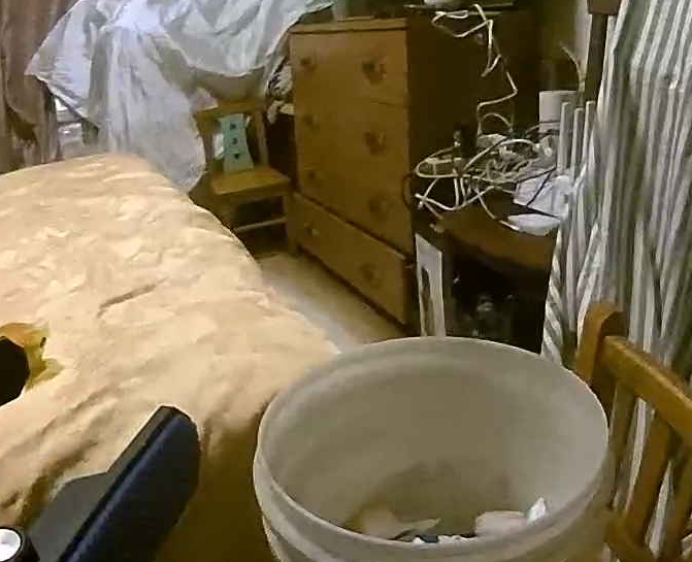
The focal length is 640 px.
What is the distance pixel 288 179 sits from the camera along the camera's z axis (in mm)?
2305

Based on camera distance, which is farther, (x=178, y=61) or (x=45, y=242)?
(x=178, y=61)

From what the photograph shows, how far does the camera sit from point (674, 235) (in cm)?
72.2

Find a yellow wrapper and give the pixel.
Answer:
(29, 342)

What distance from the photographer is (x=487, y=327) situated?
4.025ft

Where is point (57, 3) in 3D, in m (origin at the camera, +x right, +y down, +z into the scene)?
(-1.409, -1.239, 2.538)

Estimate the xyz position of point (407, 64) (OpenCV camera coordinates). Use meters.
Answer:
(0.137, -0.508, 1.417)

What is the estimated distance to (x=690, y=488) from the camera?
422 millimetres

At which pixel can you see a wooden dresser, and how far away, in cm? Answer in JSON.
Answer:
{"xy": [365, 146], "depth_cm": 171.3}

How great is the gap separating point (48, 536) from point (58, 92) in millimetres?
2717

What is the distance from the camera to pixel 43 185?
144.1 centimetres

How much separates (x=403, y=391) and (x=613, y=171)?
47.1 cm

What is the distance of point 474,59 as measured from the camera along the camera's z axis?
4.587ft

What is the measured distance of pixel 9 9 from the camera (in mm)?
2425

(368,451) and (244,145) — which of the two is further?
(244,145)

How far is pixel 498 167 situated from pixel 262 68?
1.308m

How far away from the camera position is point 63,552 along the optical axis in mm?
80

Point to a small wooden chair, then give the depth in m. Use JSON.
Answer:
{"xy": [649, 477], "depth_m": 0.488}

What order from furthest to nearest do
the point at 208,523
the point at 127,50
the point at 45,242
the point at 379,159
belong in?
1. the point at 127,50
2. the point at 379,159
3. the point at 45,242
4. the point at 208,523

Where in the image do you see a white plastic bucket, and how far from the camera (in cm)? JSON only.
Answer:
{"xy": [438, 517], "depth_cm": 57.3}

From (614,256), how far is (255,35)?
6.173 feet
